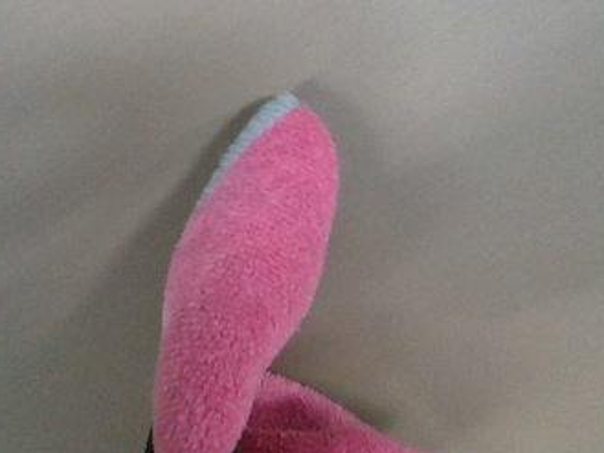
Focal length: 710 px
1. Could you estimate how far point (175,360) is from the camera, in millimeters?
130 mm
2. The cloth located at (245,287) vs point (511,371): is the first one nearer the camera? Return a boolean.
true
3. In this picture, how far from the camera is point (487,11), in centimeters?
16.4 cm
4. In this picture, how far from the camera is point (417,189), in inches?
7.0 in
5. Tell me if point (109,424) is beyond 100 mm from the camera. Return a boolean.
true
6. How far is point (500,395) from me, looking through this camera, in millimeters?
203 mm
